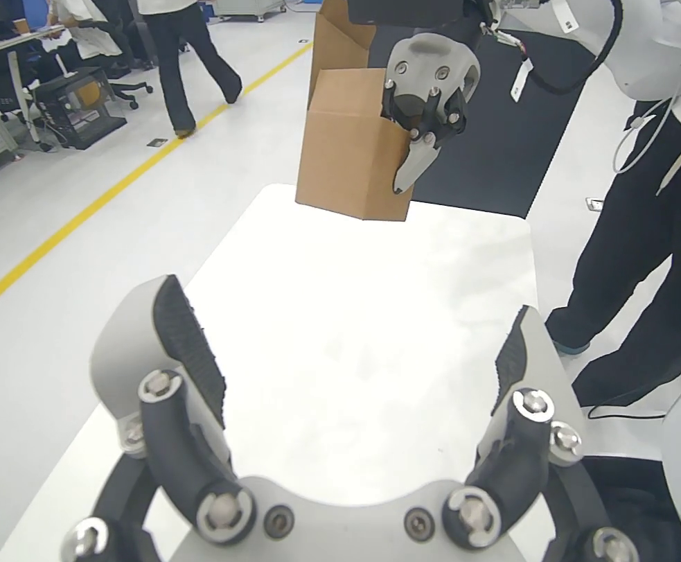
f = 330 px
> The black mat seen at (514, 145) or pixel (337, 468), farther from camera?
the black mat seen at (514, 145)
> Find the distance between pixel (198, 157) and the camera. Roughly is fine.
~2.30 meters
> Camera distance of pixel (269, 160)? Roughly is fine.
~2.24 meters
